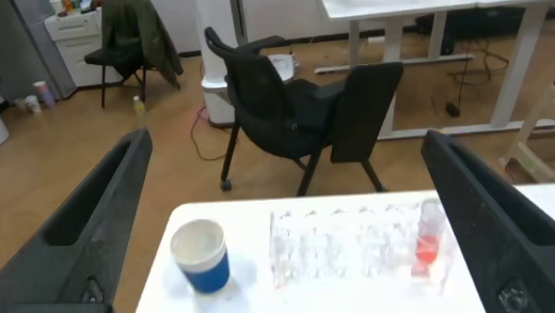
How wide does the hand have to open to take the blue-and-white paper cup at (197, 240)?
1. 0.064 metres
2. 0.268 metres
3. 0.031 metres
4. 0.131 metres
1. 0.064 metres
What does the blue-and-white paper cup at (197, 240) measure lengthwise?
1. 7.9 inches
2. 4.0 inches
2. 4.0 inches
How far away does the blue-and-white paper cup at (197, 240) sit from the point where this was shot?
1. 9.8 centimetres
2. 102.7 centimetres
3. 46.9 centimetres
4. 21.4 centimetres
3. 46.9 centimetres
